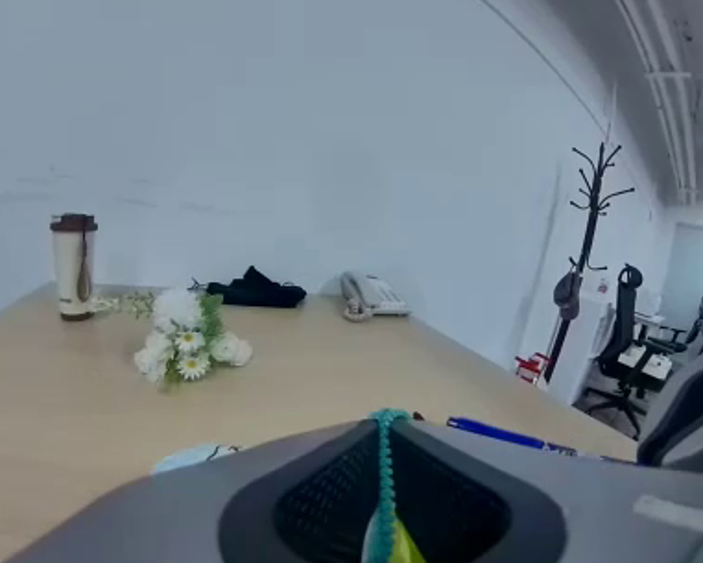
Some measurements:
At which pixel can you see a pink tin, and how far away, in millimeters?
Not in view.
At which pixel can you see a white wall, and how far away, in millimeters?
266,59, 679 mm
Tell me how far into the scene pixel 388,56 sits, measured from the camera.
About 814 mm.
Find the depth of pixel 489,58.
About 983 mm.
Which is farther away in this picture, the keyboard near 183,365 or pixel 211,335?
Not in frame.
